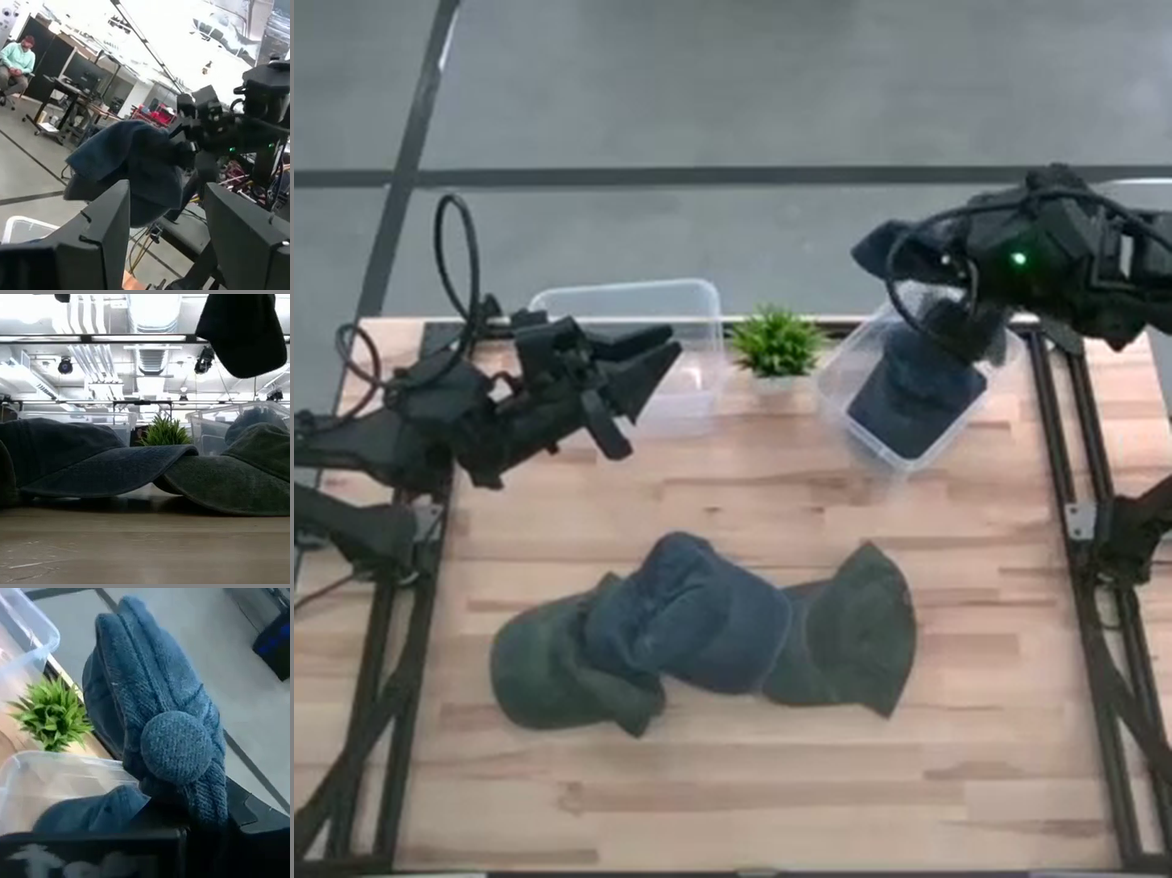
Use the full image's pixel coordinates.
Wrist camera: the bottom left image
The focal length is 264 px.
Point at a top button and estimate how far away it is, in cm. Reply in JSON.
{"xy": [175, 739], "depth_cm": 7.1}
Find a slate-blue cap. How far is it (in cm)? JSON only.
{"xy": [158, 726], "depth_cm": 7.1}
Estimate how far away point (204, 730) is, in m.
0.07
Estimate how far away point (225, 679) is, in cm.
216.7
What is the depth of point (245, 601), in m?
2.78
